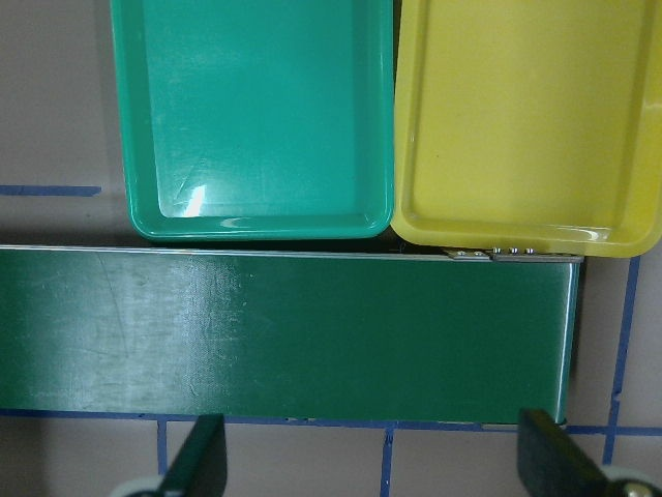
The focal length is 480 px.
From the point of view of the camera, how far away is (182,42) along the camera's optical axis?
0.455 metres

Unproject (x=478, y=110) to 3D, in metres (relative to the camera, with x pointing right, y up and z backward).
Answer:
(0.141, 0.135, -0.463)

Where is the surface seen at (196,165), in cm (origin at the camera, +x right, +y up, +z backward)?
(-13.4, 8.4, -47.4)

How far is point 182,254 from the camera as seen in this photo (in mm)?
418

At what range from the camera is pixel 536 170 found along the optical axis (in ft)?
1.547

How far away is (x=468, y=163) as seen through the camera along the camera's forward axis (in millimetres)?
471

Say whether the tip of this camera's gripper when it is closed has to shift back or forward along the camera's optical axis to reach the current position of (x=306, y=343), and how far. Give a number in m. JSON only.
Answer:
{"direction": "forward", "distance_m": 0.270}

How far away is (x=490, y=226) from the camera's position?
0.474 metres

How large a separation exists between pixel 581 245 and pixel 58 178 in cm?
51.7

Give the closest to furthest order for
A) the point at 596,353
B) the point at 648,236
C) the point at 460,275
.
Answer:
1. the point at 460,275
2. the point at 648,236
3. the point at 596,353

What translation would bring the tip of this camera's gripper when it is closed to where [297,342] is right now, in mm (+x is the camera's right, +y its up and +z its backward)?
(-43, -25, -270)

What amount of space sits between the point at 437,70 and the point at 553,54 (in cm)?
11.1

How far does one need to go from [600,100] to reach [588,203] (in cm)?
9.8

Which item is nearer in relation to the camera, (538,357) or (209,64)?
(538,357)

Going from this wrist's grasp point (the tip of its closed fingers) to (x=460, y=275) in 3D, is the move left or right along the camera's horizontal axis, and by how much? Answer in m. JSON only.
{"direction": "right", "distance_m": 0.100}

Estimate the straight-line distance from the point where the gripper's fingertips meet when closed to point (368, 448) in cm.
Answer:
39.7

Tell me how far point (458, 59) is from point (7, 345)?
1.617 ft

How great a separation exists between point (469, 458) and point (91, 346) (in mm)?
403

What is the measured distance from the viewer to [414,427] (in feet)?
1.702

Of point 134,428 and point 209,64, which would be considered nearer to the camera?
point 209,64

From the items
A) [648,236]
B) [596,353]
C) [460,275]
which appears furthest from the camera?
[596,353]

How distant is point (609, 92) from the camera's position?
458 millimetres

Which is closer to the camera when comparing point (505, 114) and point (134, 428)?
point (505, 114)

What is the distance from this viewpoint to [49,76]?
465 millimetres

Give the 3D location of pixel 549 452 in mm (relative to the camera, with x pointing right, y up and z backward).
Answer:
(56, -52, -123)

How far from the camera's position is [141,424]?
52.3 centimetres

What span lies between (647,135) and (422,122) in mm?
213
